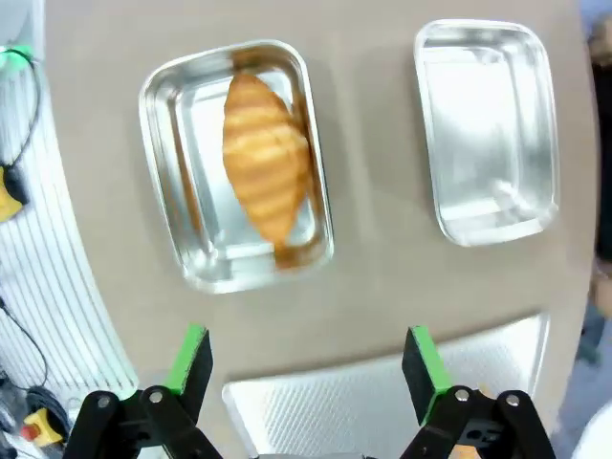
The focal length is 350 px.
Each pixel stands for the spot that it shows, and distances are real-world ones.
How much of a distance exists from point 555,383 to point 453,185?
0.370 metres

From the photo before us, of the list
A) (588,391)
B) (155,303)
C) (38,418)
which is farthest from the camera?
(588,391)

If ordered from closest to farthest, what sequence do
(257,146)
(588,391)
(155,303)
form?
(257,146) < (155,303) < (588,391)

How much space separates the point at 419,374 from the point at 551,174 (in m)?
0.258

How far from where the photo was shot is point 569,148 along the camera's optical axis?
11.75 inches

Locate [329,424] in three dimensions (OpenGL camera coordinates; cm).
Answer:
(2.8, -23.6, -39.3)

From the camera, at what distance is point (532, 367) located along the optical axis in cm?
37.9

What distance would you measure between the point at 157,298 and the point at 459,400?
1.067ft

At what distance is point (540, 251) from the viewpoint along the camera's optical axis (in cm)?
33.3

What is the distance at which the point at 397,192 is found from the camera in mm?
312

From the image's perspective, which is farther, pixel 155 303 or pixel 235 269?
pixel 155 303

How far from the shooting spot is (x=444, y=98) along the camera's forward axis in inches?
11.32

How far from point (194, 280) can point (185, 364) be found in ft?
0.554

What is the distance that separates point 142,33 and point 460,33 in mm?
287

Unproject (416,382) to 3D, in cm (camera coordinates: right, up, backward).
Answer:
(4.0, -5.3, -11.4)

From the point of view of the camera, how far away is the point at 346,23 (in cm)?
26.6

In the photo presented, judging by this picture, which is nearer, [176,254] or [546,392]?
[176,254]

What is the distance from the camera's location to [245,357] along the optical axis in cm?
36.2

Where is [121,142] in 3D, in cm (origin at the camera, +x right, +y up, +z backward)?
(-17.8, 9.1, -29.3)

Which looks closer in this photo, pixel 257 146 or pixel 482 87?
pixel 257 146

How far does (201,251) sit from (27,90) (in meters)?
0.436

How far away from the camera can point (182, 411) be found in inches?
3.37

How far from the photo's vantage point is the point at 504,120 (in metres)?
0.289
